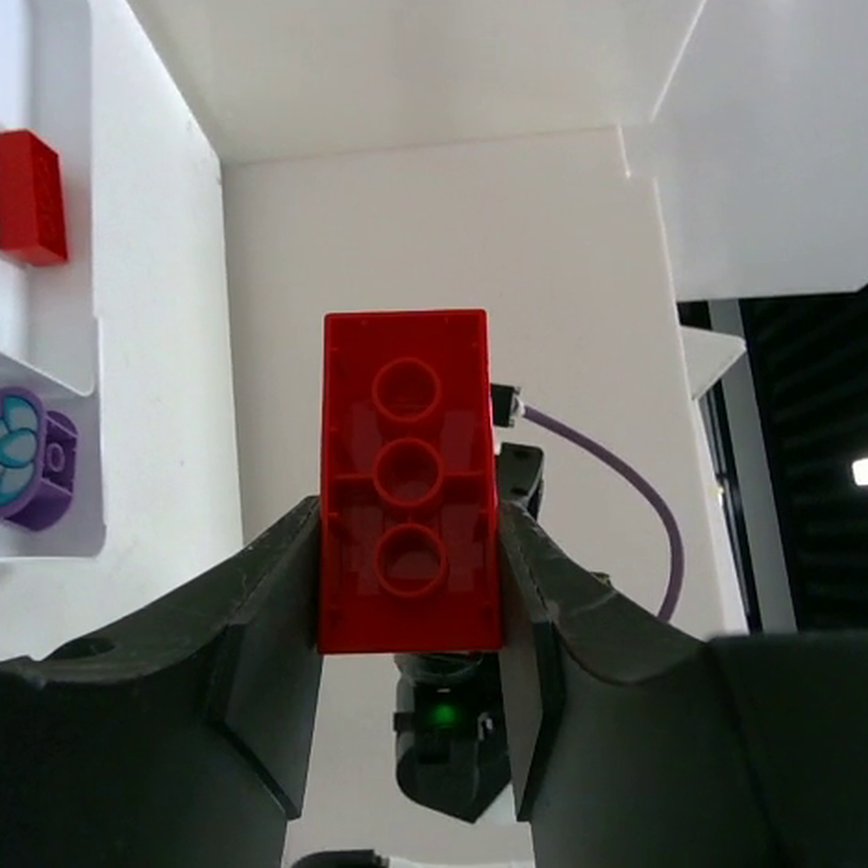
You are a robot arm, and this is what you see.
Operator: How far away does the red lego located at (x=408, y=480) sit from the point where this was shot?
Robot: About 13.4 centimeters
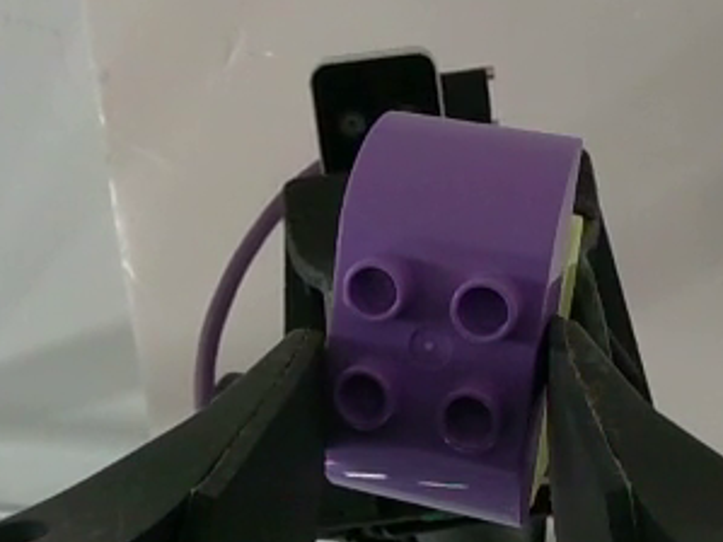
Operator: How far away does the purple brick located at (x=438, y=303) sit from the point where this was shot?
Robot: About 13.5 centimeters
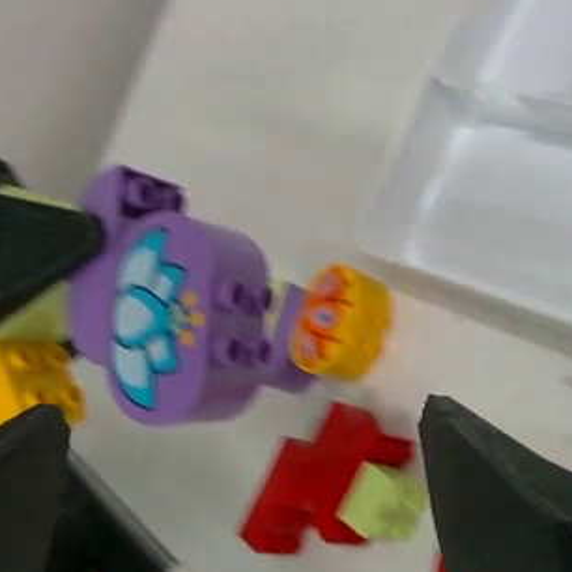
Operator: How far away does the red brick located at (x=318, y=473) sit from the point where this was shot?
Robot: About 38.4 centimeters
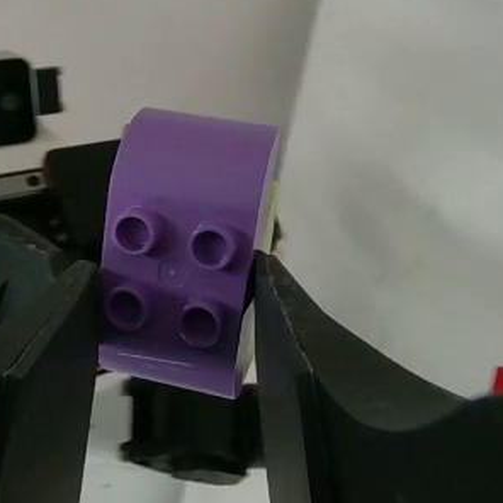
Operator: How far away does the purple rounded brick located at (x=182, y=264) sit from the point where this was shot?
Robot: About 13.6 centimeters
